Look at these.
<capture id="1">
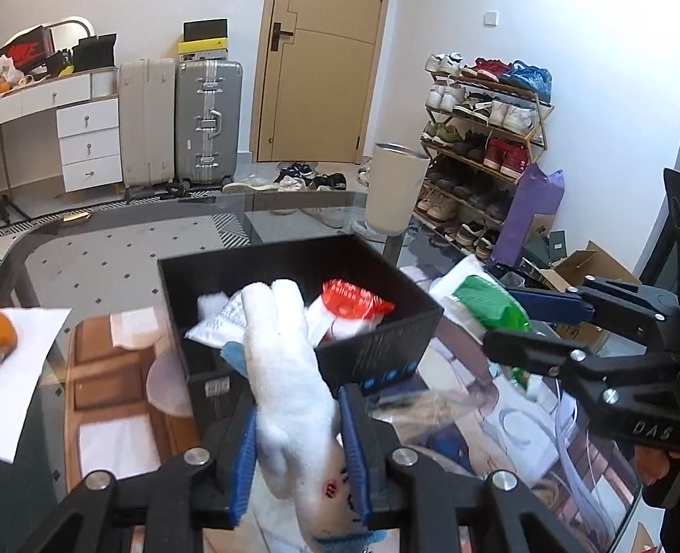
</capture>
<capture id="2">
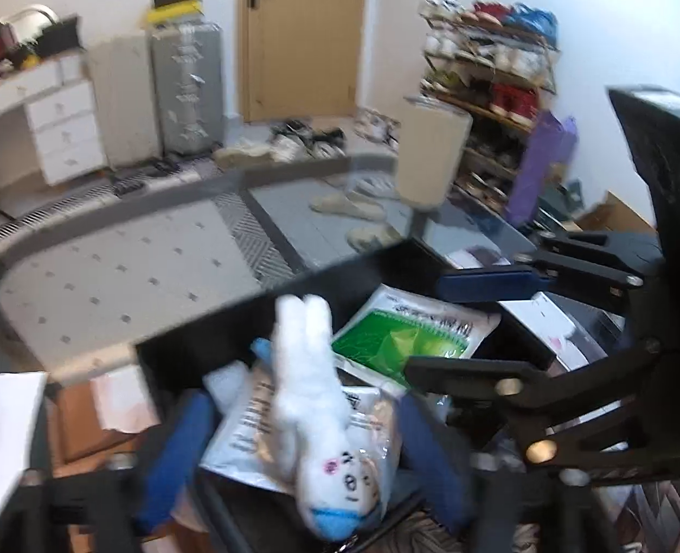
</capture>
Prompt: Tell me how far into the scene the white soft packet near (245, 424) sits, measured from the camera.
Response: The white soft packet near (245, 424) is at a depth of 0.13 m.

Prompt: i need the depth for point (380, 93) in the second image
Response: Point (380, 93) in the second image has a depth from the camera of 2.16 m.

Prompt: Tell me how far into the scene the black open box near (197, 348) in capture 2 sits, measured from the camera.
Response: The camera is separated from the black open box near (197, 348) in capture 2 by 0.15 m.

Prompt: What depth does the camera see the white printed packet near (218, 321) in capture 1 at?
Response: The z-distance from the camera to the white printed packet near (218, 321) in capture 1 is 0.21 m.

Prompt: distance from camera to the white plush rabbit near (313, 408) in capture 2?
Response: By my estimate, the white plush rabbit near (313, 408) in capture 2 is 0.12 m from the camera.

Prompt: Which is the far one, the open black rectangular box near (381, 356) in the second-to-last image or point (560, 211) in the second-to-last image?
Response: Between point (560, 211) in the second-to-last image and the open black rectangular box near (381, 356) in the second-to-last image, the one that lies farther from the camera is point (560, 211) in the second-to-last image.

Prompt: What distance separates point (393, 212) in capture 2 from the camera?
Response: From where the picture was taken, point (393, 212) in capture 2 is about 0.39 m away.

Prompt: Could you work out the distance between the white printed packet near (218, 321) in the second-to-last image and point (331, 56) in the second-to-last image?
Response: From the white printed packet near (218, 321) in the second-to-last image to point (331, 56) in the second-to-last image it is 2.43 m.

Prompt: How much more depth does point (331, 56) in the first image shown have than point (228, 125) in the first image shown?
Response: Along the optical axis, point (331, 56) in the first image shown is offset behind point (228, 125) in the first image shown by 0.46 m.

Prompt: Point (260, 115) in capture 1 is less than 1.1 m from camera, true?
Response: No

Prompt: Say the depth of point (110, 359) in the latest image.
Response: From the lens, point (110, 359) in the latest image is about 0.19 m away.

